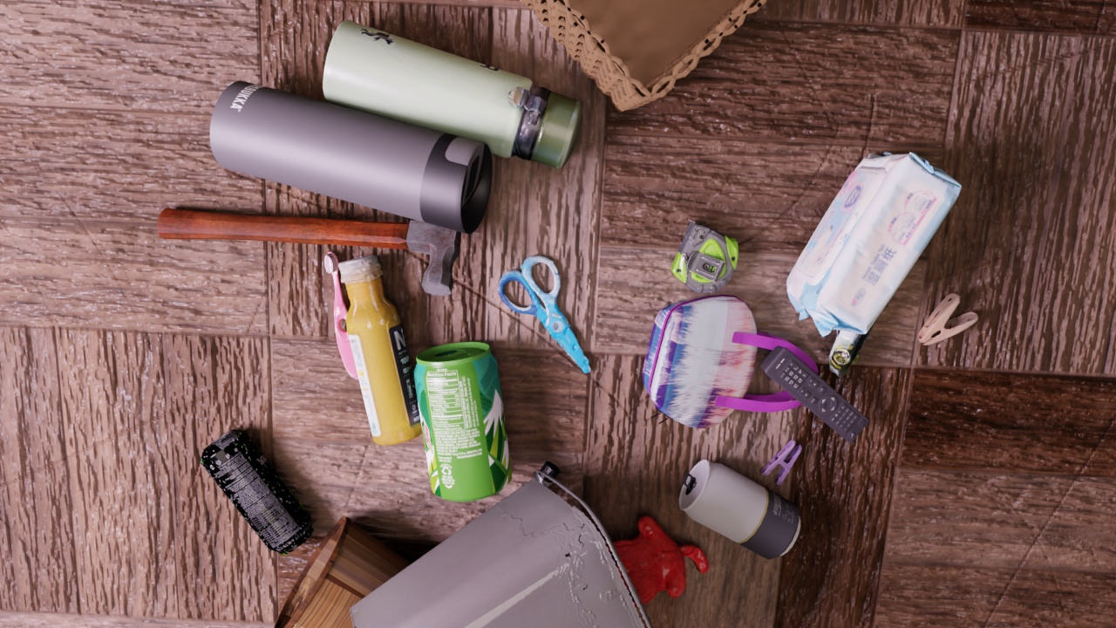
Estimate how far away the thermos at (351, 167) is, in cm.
72.7
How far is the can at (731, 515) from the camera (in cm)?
83.0
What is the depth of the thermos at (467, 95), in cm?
73.5
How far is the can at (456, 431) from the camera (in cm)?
80.2
